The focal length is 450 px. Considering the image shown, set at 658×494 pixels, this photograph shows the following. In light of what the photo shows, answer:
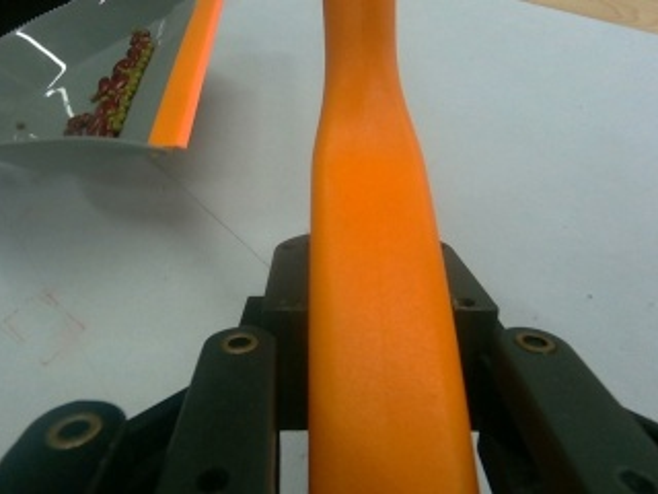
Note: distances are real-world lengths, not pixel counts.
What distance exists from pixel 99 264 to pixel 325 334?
0.205 m

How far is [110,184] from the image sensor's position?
277 mm

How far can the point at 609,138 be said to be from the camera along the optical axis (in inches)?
9.74

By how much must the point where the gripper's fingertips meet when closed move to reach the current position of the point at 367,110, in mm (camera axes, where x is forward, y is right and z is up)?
(-19, 1, 35)

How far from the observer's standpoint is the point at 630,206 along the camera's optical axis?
0.217 meters

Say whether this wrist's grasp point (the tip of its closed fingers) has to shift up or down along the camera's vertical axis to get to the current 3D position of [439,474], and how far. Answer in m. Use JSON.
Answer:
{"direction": "down", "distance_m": 0.024}

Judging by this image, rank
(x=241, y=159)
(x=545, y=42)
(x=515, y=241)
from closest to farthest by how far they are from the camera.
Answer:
(x=515, y=241) < (x=241, y=159) < (x=545, y=42)

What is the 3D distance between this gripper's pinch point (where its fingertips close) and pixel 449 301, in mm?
39

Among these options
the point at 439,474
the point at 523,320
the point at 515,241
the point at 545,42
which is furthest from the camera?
the point at 545,42

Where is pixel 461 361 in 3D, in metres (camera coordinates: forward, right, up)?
(0.080, 0.023, -0.020)

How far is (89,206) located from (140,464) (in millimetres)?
243

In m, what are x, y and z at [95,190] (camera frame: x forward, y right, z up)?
(0.275, -0.146, 0.035)

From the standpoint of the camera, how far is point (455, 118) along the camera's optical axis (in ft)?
0.899

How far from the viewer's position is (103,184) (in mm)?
278

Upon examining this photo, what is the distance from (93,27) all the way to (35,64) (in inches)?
1.80

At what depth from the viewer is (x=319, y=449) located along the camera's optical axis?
0.065 m

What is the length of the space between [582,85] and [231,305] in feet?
0.821

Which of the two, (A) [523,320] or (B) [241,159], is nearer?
(A) [523,320]

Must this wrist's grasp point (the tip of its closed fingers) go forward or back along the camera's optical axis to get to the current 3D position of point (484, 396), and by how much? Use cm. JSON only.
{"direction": "back", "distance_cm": 3.6}

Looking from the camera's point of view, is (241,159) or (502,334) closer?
(502,334)

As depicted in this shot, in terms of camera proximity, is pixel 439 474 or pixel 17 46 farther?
pixel 17 46

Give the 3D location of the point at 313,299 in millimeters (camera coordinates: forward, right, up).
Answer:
(77, -3, -9)

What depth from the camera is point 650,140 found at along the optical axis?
0.242 meters

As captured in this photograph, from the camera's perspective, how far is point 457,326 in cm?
7.9

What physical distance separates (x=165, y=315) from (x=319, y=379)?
6.36 inches

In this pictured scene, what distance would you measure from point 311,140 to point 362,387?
0.229 meters

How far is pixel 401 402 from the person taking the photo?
6.6cm
